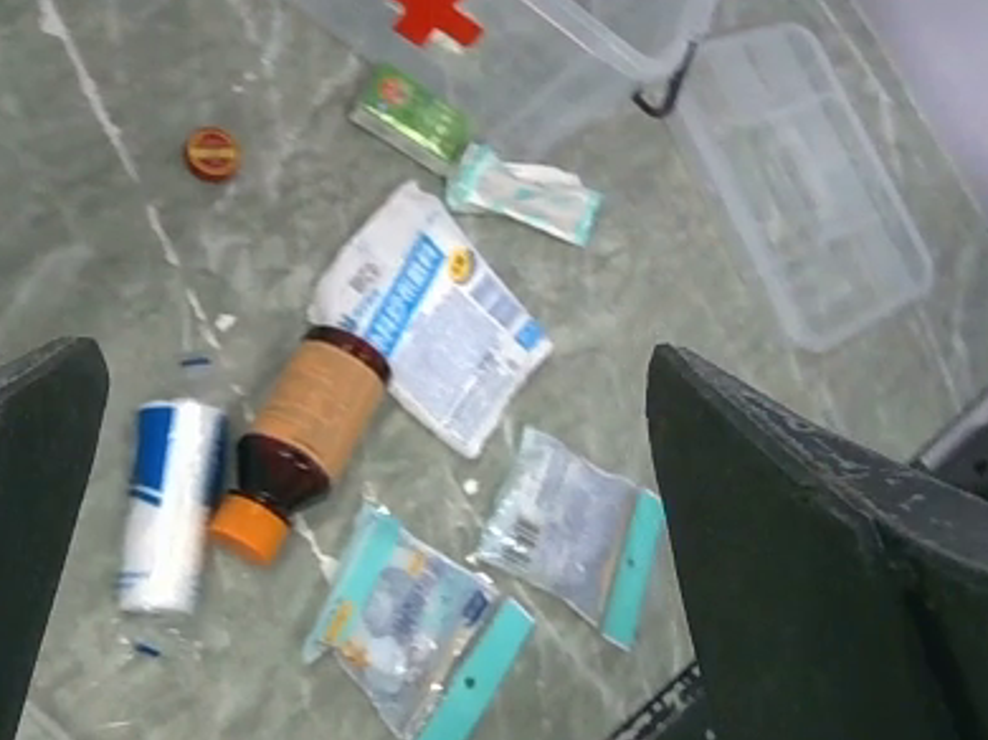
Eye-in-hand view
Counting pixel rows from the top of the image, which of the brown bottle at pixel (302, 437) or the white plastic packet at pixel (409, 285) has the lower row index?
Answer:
the white plastic packet
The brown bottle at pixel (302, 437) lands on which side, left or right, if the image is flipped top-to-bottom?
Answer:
left
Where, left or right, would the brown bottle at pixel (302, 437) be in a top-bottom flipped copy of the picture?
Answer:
left
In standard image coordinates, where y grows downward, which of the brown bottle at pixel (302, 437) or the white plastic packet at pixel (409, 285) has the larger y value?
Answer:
the brown bottle
